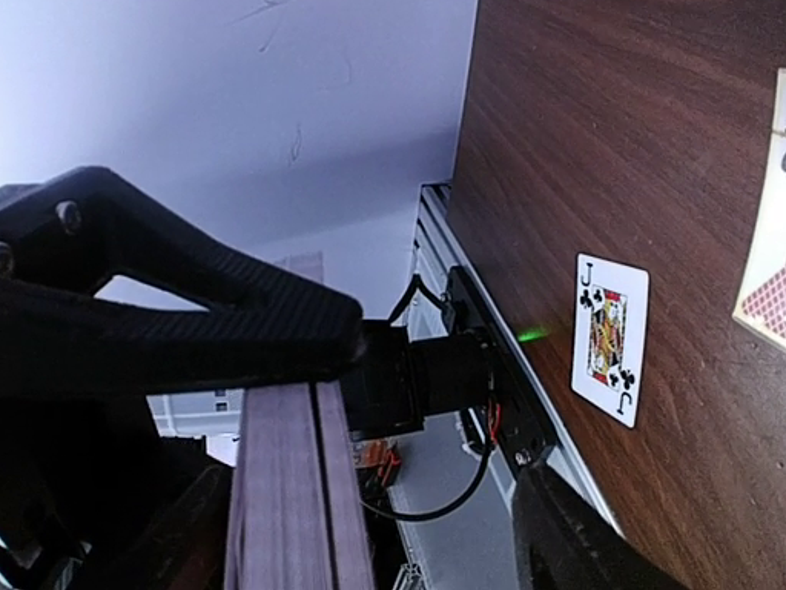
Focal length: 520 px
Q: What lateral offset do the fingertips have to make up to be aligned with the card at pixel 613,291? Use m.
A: Should be 0.129 m right.
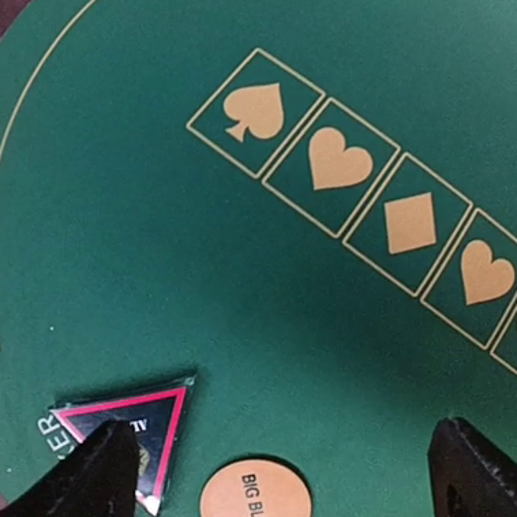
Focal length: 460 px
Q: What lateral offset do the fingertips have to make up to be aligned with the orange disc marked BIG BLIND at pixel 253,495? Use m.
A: Should be 0.012 m left.
